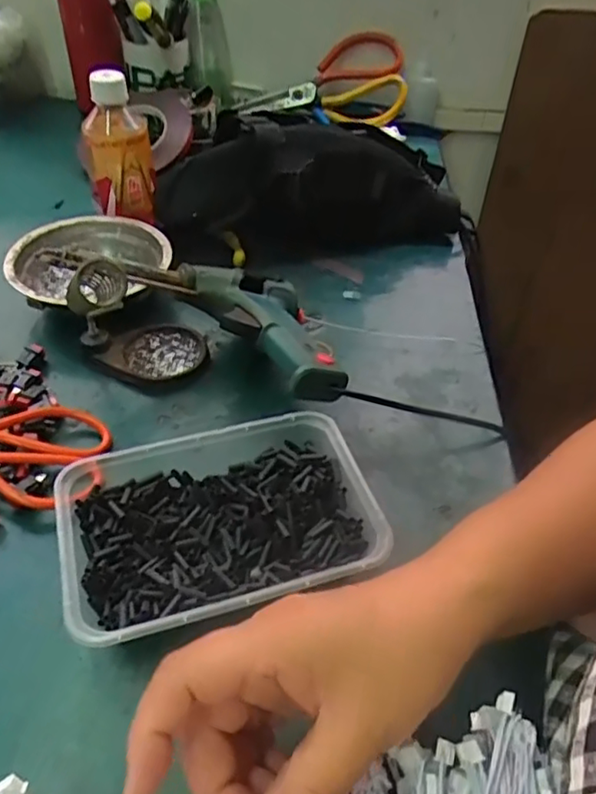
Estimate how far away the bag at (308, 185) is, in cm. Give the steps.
Opposite edges: (157, 216), (457, 199)
Real size ≈ 26.8 cm
Size in the image = √((457 − 157)² + (216 − 199)²) = 300 px
Focal length ≈ 610 px
Depth = focal length × real size / size in the image = 610 × 26.8 / 300 = 54.5 cm
